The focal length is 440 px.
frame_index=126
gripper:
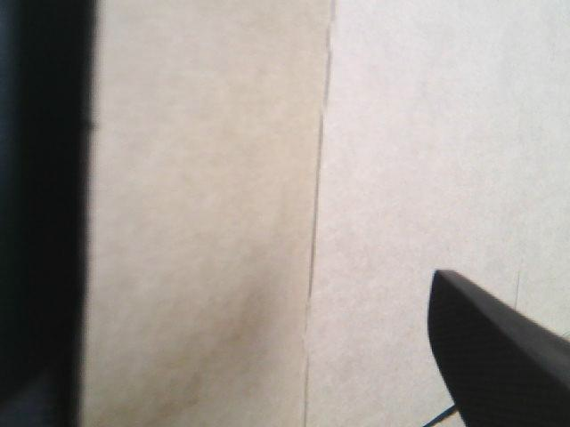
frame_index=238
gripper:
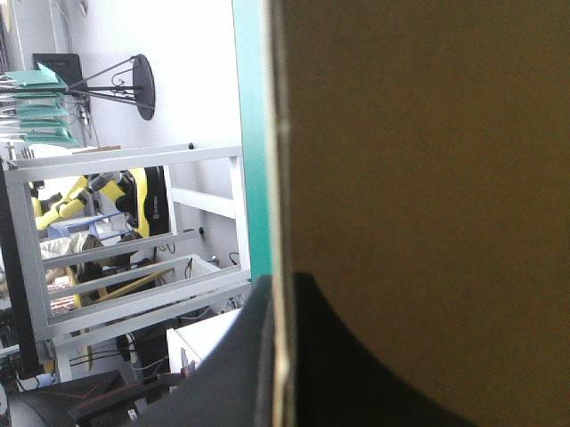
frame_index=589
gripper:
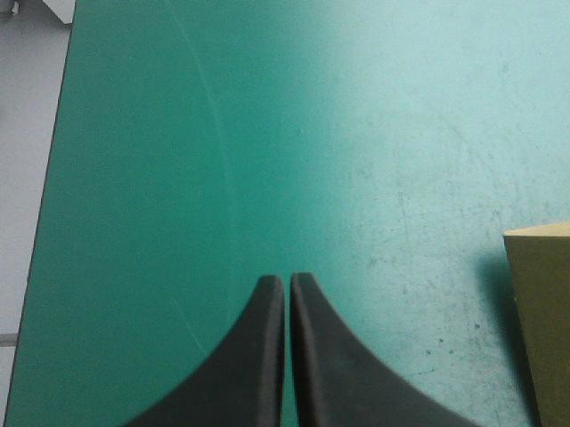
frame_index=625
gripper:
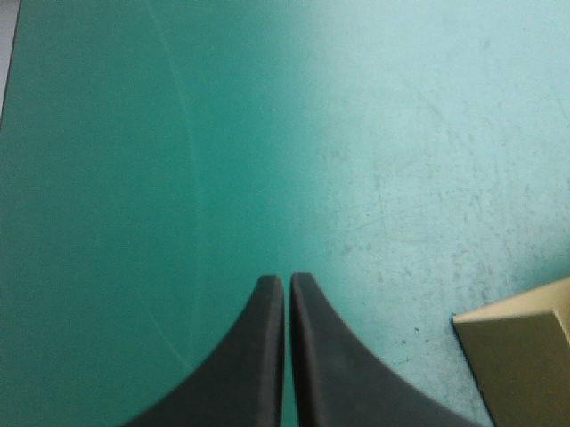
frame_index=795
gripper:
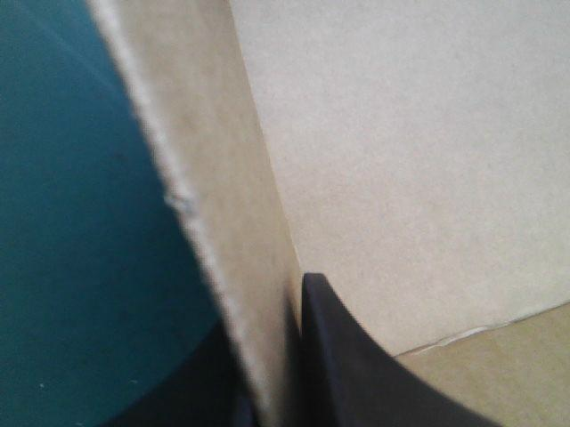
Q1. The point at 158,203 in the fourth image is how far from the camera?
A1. Estimated at 37.9 centimetres.

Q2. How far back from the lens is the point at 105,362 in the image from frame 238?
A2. 222.0 centimetres or so.

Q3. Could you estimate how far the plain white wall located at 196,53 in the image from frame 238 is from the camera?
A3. It's 256.7 centimetres away.

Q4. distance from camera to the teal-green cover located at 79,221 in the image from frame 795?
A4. Maybe 16.4 centimetres.

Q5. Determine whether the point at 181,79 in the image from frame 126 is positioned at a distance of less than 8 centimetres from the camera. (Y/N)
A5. N.

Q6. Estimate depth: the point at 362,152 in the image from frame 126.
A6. 17.1 centimetres, roughly.

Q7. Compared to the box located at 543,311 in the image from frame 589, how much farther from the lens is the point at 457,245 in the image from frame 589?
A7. The gap is 6.2 centimetres.

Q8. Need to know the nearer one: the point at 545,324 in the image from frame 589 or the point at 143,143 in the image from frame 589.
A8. The point at 545,324 in the image from frame 589.

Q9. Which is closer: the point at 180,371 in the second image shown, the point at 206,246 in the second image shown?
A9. It looks like the point at 180,371 in the second image shown is nearer.

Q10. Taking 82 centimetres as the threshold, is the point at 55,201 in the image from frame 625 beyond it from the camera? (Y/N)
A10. N.

